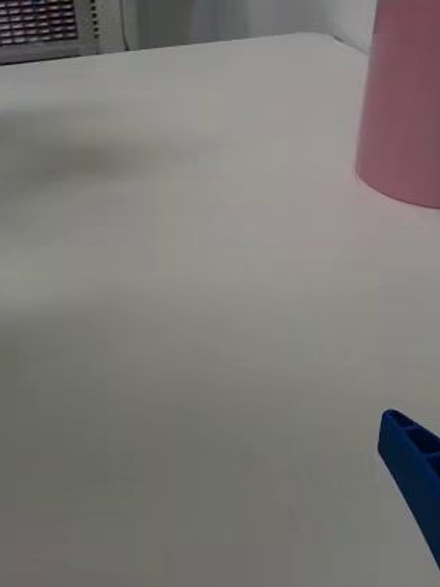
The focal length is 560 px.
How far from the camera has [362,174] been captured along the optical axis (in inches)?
21.85

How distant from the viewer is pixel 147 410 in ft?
1.085

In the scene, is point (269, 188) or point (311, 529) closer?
point (311, 529)

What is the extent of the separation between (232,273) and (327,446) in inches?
6.53

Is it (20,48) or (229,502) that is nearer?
(229,502)

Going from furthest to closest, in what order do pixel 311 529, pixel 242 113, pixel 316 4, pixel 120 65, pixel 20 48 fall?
pixel 20 48, pixel 316 4, pixel 120 65, pixel 242 113, pixel 311 529

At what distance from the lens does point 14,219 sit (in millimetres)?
498

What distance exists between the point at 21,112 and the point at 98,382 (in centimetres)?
51.1

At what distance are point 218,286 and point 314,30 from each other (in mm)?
805

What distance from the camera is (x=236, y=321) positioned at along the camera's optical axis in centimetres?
39.4

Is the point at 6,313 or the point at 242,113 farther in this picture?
the point at 242,113

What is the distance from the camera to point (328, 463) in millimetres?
307

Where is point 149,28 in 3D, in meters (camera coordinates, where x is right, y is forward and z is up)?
(-0.303, 2.338, 1.141)

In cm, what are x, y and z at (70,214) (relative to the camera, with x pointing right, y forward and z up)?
(-14.0, 50.8, 7.4)

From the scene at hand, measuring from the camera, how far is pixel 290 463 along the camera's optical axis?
30.6cm

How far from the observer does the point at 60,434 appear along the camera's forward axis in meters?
0.315

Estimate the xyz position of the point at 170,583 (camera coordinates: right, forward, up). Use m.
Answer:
(-0.023, 0.254, -0.132)

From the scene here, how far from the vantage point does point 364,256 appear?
45.7cm

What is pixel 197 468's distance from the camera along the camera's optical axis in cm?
30.1

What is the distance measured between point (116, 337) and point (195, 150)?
30.5 centimetres

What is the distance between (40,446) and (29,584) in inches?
3.01

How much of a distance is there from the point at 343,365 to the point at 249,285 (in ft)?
0.326

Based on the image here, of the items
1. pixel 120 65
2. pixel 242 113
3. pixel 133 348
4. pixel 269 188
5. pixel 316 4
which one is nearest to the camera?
pixel 133 348
